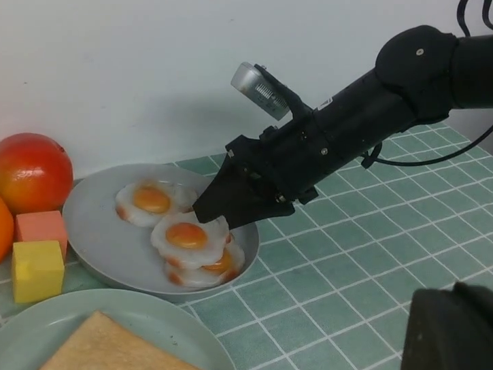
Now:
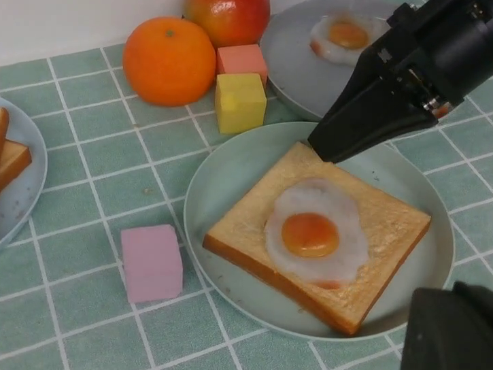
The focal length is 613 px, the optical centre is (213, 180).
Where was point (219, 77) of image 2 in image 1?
[16, 245]
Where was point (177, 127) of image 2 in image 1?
out of view
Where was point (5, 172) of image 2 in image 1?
out of view
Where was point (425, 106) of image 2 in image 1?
moved
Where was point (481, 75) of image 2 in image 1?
moved
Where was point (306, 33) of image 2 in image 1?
[111, 198]
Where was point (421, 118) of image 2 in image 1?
moved
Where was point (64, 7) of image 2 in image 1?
out of view
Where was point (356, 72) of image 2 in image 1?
moved
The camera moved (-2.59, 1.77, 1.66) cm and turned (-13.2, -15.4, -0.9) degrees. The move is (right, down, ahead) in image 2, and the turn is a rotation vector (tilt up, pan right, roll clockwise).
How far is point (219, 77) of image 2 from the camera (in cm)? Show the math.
In image 1: (16, 245)
Lens distortion: small
Without the rotation = (16, 245) rotated by (13.2, 15.4, 0.9) degrees = (188, 101)
Parallax in x = 188 − 219 = -31 px
Pixels from centre = 188 − 213 = -25 px
Depth = (focal length × move right − pixels from centre × move ahead) / parallax = (613 × (-2.59) − (-25) × 1.66) / (-31) = (-1587.67 − (-41.5)) / (-31) = -1546.17 / (-31) = 49.9 cm
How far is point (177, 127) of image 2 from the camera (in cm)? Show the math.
In image 1: out of view, so can't triangulate
Depth ≈ 51.5 cm
